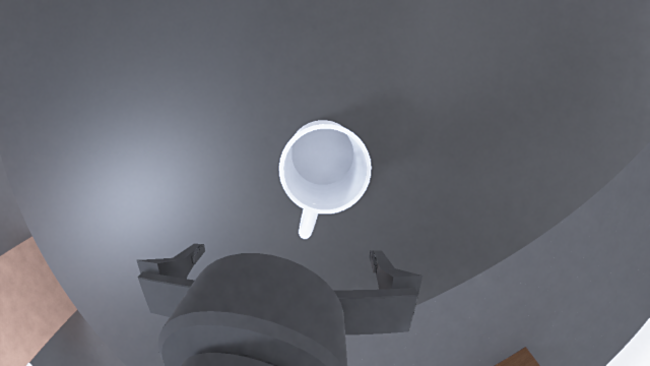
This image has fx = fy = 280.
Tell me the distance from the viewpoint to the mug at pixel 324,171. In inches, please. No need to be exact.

Depth: 11 in.

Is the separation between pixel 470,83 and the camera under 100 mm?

No.

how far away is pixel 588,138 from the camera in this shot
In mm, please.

About 276 mm.

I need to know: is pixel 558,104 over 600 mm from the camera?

No.

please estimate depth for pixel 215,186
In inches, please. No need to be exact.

That's 11 in.

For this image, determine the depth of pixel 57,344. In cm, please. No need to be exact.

Its depth is about 126 cm.

